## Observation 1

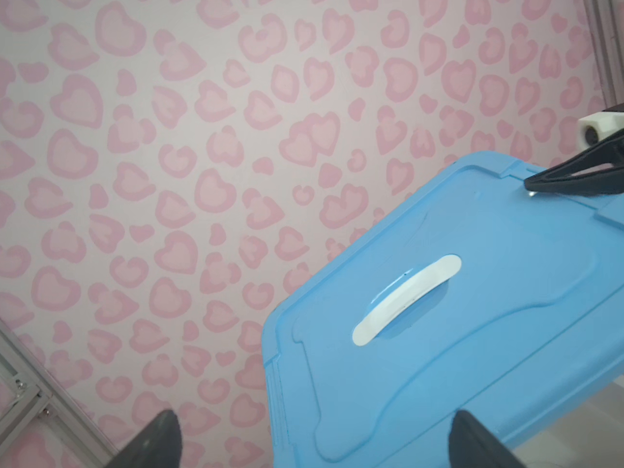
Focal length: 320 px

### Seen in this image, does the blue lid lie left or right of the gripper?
right

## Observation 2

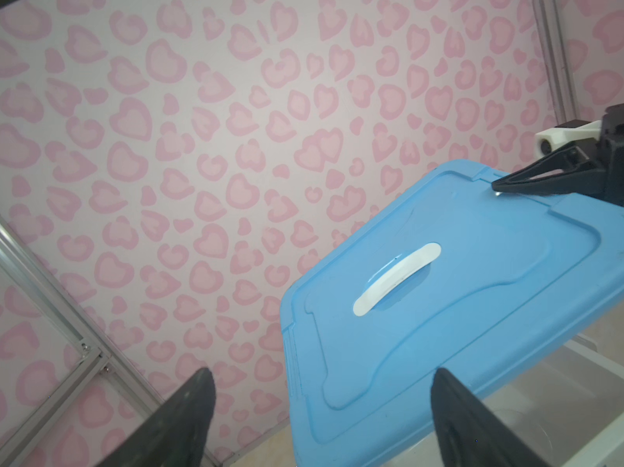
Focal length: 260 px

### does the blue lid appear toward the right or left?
right

